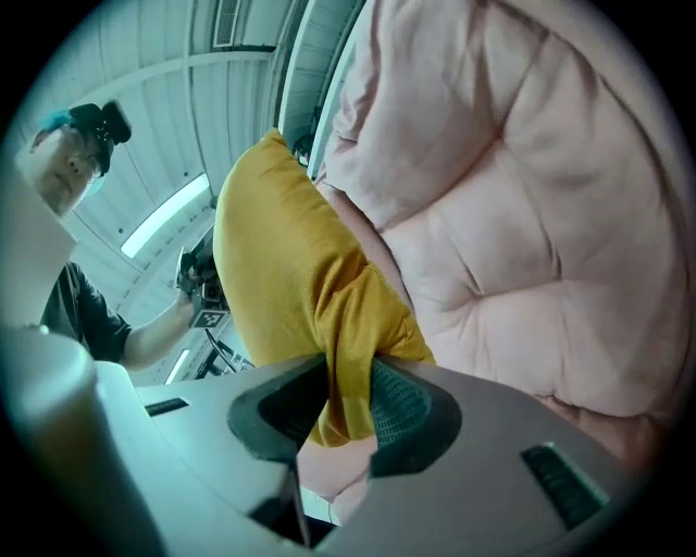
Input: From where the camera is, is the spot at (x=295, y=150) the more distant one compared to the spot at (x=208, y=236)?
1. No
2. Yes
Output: 2. Yes
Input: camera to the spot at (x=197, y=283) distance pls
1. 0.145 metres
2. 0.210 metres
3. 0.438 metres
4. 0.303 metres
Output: 2. 0.210 metres
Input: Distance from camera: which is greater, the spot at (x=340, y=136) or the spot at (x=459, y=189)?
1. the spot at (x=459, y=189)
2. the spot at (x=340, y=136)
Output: 2. the spot at (x=340, y=136)
